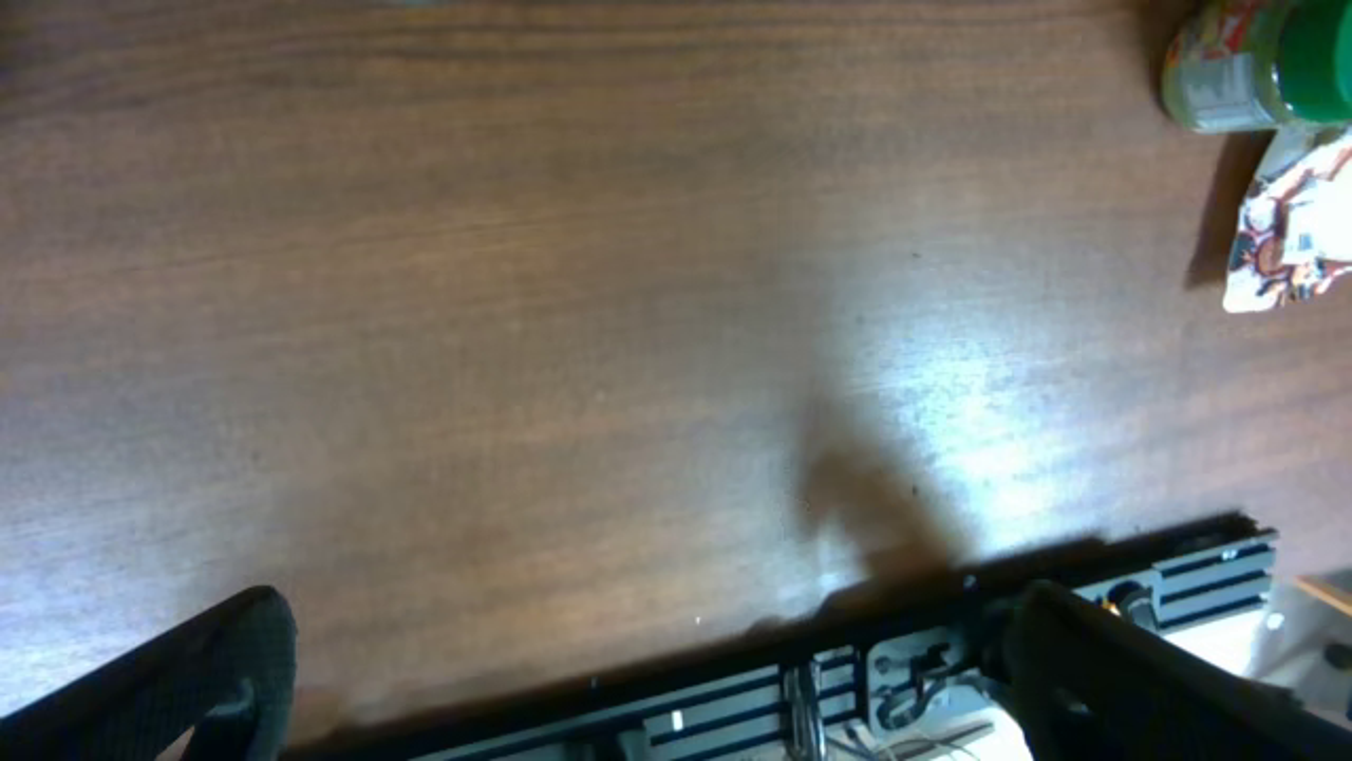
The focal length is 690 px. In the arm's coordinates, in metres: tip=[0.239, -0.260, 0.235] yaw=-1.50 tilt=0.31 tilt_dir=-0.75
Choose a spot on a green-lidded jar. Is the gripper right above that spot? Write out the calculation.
Green-lidded jar: pixel (1260, 51)
Spot straight below the gripper: (558, 329)
Error right in the picture ~ 0.314 m
Error up in the picture ~ 0.129 m
Picture right, in the arm's axes = (cos(yaw), sin(yaw)) = (cos(-1.50), sin(-1.50)) = (0.071, -0.997)
Picture up, in the arm's axes = (-sin(yaw), cos(yaw)) = (0.997, 0.071)
Move = error right * picture right + error up * picture up = 0.314 * (0.071, -0.997) + 0.129 * (0.997, 0.071) = (0.151, -0.304) m
Target = tip + move = (0.239, -0.260) + (0.151, -0.304) = (0.390, -0.564) m
Distance to move = sqrt(0.151**2 + (-0.304)**2) = 0.339 m
Lined up (within 0.02 m)? 0.339 >= 0.02, so no
